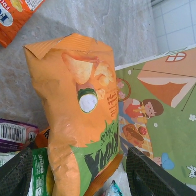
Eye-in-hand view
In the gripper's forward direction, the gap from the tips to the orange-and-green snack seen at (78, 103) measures 53 millimetres.
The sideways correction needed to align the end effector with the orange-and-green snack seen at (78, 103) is 1 millimetre left.
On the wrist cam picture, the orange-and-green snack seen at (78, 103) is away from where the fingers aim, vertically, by 6 millimetres up.
